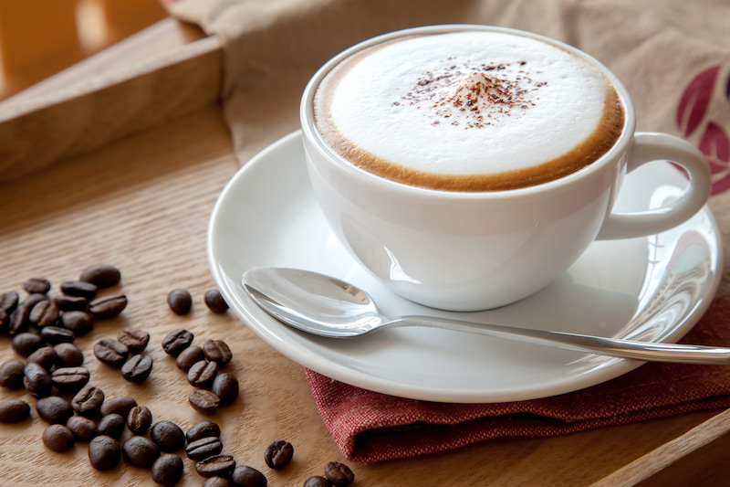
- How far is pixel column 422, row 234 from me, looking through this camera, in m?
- 0.291 m
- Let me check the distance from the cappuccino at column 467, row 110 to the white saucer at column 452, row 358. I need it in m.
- 0.073 m
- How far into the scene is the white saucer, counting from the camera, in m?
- 0.299 m
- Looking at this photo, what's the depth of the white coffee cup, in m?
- 0.284 m
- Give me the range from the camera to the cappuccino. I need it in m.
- 0.304 m
